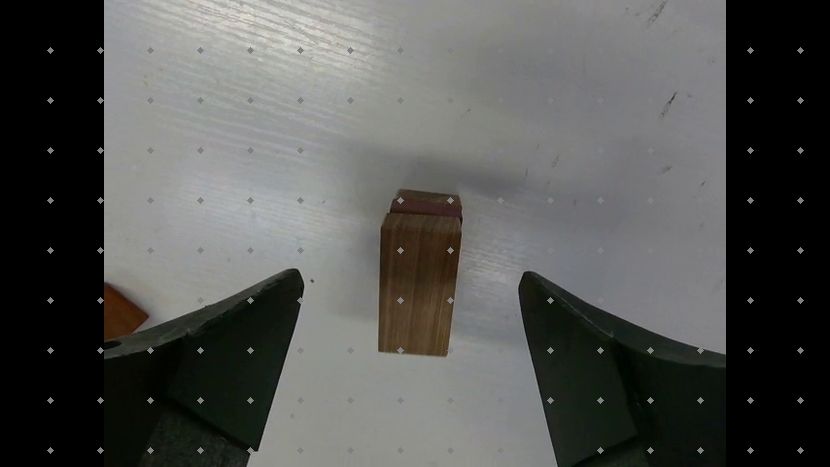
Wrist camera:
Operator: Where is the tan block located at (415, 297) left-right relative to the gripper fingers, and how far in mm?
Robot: right: 3
